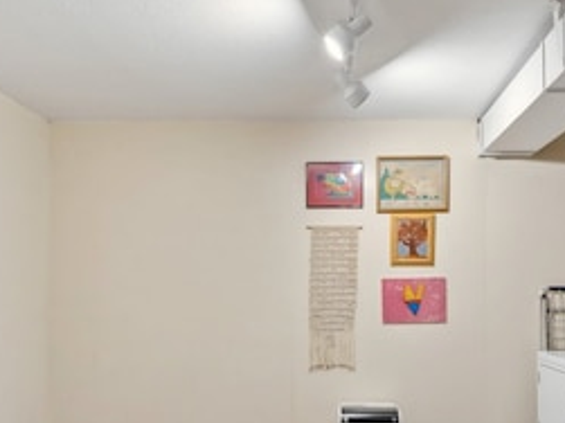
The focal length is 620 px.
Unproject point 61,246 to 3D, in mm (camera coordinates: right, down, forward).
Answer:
(-1461, 267, 4272)

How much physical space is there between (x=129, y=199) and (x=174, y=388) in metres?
1.30

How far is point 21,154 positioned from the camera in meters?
4.00

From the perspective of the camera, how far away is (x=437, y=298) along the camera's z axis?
3.96 metres

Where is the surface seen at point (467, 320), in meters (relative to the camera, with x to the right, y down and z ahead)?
(1.23, 0.73, 3.93)

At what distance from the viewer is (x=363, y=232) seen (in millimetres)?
4068

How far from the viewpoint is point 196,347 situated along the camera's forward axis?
13.4 feet

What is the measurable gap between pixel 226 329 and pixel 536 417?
2.12 m

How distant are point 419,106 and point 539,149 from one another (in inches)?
32.4

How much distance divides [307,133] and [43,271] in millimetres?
1966

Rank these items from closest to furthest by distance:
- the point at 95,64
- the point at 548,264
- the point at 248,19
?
the point at 248,19, the point at 95,64, the point at 548,264

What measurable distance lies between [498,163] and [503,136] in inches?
22.7

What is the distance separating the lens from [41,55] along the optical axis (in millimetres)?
3228

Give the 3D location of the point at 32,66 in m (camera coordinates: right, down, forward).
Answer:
(-1.25, -0.71, 3.39)

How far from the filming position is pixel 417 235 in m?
4.03

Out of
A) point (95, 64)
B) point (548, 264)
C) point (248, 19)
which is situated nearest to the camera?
point (248, 19)

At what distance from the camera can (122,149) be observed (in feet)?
14.2

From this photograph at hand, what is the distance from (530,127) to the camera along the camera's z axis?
3345mm

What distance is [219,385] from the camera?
13.3 feet

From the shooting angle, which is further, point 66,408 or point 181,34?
point 66,408

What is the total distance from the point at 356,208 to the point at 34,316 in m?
2.19

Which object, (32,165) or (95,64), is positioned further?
(32,165)
